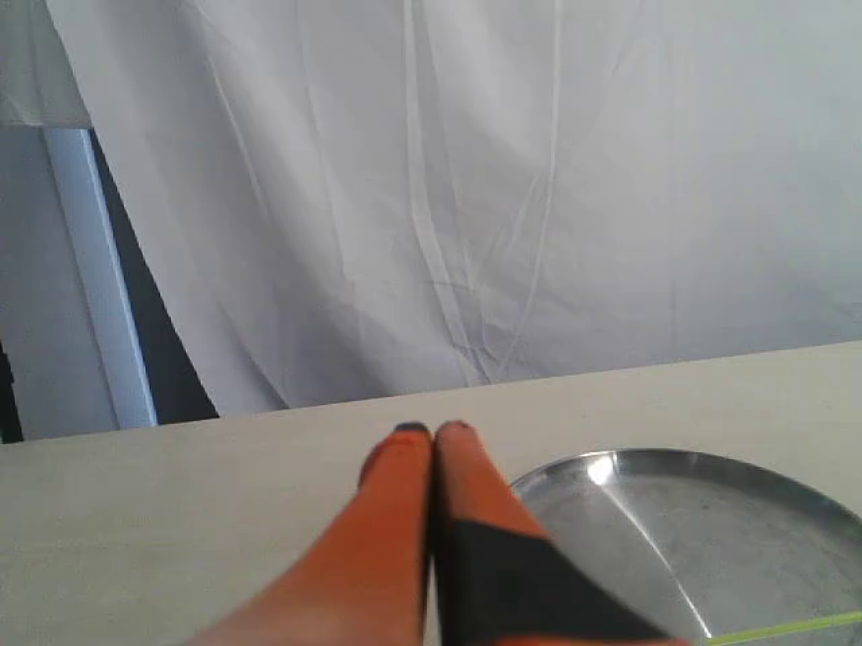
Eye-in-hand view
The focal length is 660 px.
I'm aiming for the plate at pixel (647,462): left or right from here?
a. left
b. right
b
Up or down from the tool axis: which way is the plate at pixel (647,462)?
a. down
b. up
a
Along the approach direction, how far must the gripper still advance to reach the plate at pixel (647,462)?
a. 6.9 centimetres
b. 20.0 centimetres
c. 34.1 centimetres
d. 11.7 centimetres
c
